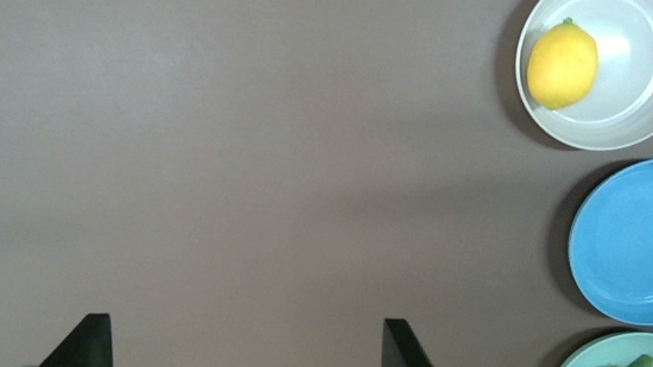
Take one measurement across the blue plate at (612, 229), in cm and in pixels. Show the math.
Real span ≈ 16.7 cm
Edges: (610, 177), (610, 316)
Span in the image = 316 − 177 = 139 px
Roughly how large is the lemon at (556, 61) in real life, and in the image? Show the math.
Real span ≈ 7.1 cm
Edges: (536, 41), (587, 91)
Span in the image = √((587 − 536)² + (91 − 41)²) = 71 px
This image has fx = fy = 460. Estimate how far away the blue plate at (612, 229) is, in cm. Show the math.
Distance from the camera = focal length × real span ÷ span in the image = 460 × 16.7 ÷ 139 = 55.3 cm
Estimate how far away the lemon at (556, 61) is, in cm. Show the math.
Distance from the camera = focal length × real span ÷ span in the image = 460 × 7.1 ÷ 71 = 46.0 cm
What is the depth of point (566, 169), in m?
0.53
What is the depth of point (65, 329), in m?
0.58
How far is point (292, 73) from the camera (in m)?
0.52
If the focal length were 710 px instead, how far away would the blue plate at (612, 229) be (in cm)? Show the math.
Distance from the camera = focal length × real span ÷ span in the image = 710 × 16.7 ÷ 139 = 85.3 cm
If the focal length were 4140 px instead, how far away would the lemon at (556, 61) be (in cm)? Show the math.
Distance from the camera = focal length × real span ÷ span in the image = 4140 × 7.1 ÷ 71 = 414.0 cm
